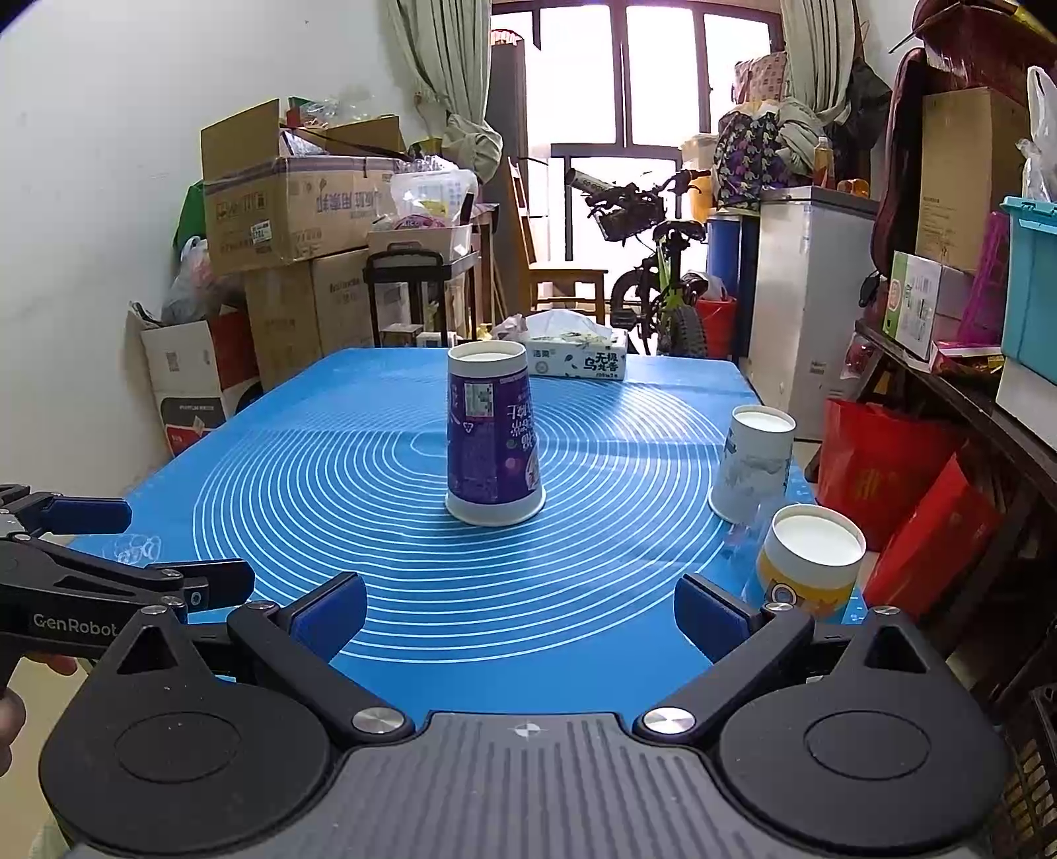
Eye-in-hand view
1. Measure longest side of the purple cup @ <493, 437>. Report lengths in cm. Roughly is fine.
14 centimetres
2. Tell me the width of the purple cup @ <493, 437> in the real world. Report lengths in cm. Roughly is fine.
7 centimetres
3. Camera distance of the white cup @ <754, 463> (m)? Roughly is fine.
0.34 metres
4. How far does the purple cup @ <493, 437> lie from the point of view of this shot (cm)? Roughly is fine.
35 centimetres
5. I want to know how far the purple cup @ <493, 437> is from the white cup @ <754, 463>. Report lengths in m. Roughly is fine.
0.19 metres
